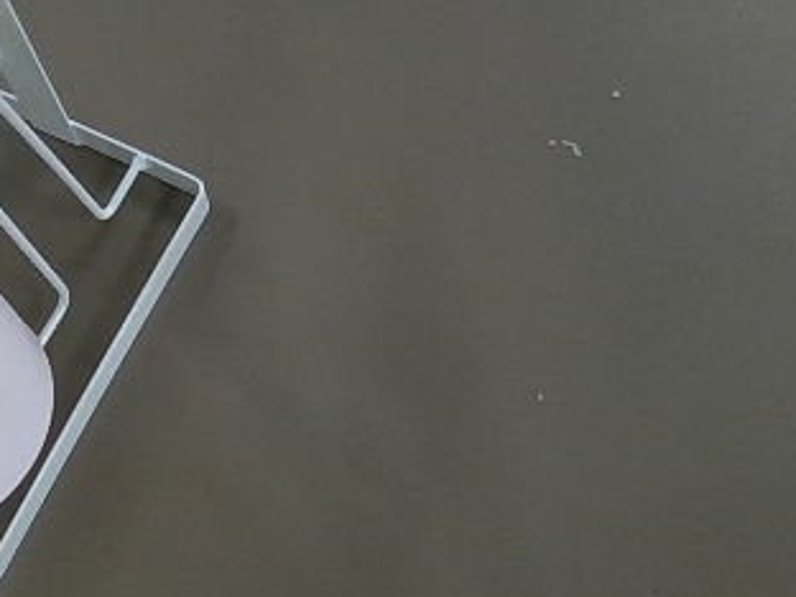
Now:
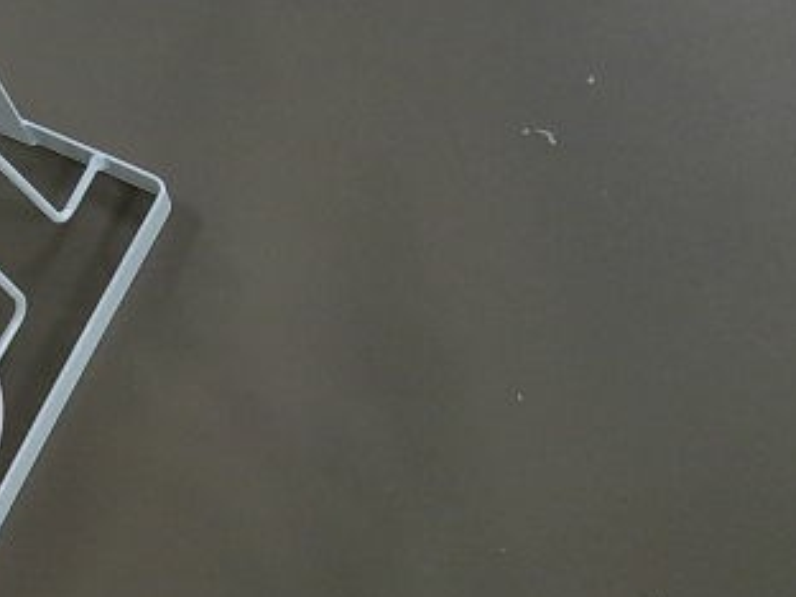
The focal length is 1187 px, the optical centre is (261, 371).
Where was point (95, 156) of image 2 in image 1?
[137, 157]
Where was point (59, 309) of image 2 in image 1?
[101, 301]
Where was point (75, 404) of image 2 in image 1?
[113, 393]
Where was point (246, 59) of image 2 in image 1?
[284, 67]
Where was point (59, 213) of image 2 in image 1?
[103, 209]
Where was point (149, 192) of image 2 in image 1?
[188, 192]
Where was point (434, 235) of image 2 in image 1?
[462, 240]
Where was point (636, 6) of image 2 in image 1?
[662, 24]
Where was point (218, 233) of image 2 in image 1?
[253, 233]
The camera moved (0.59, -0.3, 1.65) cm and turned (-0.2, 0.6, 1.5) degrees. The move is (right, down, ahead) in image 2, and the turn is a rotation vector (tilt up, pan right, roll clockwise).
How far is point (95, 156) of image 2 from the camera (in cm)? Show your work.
In image 1: (137, 157)
Lens distortion: small
Without the rotation = (137, 157) rotated by (0.2, -0.6, -1.5) degrees = (119, 156)
Shift in x = 119 - 95 = 24 px
Pixels from centre = 119 - 261 = -142 px
Depth = (focal length · move right - pixels from centre · move ahead) / shift = (1187 · 0.59 - (-142) · 1.65) / 24 = (700.33 - (-234.3)) / 24 = 934.63 / 24 = 38.9 cm
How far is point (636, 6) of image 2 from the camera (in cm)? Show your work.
In image 1: (662, 24)
Lens distortion: small
Without the rotation = (662, 24) rotated by (0.2, -0.6, -1.5) degrees = (639, 11)
Shift in y = 11 - 6 = 5 px, too small to triangulate
Estimated depth ≈ 41.1 cm
